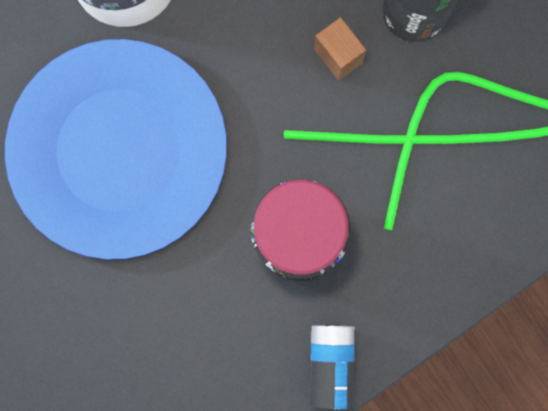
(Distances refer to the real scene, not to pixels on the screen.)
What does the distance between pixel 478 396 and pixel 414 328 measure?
0.79 m

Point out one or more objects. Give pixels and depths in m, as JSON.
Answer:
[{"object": "block", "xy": [339, 49], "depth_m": 0.660}, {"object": "plate", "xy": [116, 149], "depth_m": 0.691}]

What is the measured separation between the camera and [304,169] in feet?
2.26

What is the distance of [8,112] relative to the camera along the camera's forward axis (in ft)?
2.30

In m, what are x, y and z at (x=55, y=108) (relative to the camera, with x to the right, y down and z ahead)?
(-0.177, -0.079, 0.691)

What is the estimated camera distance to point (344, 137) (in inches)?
26.96

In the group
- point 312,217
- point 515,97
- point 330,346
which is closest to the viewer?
point 312,217

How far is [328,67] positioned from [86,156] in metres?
0.21

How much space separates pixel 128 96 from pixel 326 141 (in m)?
0.17

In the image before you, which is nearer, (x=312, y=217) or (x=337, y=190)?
(x=312, y=217)

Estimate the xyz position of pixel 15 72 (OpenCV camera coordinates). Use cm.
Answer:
(-21.3, -11.0, 70.4)

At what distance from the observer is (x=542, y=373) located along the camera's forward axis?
1397 millimetres

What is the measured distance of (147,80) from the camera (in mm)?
691

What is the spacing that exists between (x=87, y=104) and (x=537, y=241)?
1.242 feet

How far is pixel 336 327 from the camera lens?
642 mm

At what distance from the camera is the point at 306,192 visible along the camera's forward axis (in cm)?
58.3

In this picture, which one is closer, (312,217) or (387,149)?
(312,217)

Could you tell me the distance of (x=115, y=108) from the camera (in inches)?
27.34
